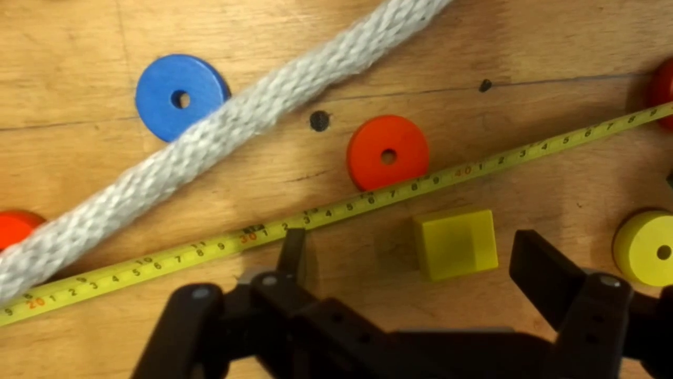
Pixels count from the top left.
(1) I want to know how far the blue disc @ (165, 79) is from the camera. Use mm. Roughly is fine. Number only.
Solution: 159
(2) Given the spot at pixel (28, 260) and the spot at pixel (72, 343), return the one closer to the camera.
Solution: spot at pixel (28, 260)
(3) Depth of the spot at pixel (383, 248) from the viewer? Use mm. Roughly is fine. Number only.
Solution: 187
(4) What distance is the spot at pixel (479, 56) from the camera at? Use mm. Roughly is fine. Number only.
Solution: 174
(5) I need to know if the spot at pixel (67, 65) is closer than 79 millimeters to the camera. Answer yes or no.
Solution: no
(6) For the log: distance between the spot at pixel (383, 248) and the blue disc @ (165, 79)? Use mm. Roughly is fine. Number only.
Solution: 122
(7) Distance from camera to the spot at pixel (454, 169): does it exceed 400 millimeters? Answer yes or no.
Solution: no
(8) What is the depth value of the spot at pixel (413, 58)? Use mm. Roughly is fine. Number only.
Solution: 173
